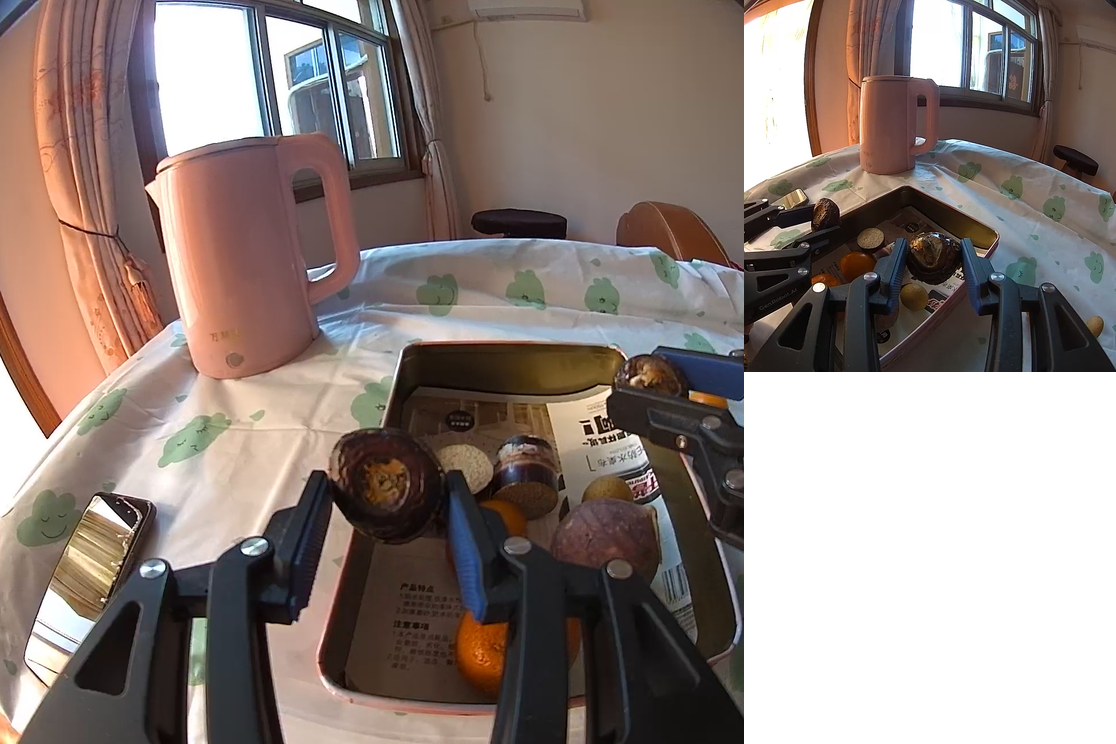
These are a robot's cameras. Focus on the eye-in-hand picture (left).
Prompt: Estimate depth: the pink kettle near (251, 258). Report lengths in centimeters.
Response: 27.7

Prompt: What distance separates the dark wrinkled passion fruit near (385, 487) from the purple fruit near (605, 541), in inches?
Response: 3.2

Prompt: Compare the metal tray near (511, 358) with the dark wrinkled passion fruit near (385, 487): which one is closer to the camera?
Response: dark wrinkled passion fruit

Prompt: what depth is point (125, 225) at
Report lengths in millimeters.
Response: 681

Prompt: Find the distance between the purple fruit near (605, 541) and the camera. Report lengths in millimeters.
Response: 91

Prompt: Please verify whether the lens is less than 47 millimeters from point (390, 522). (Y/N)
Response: N

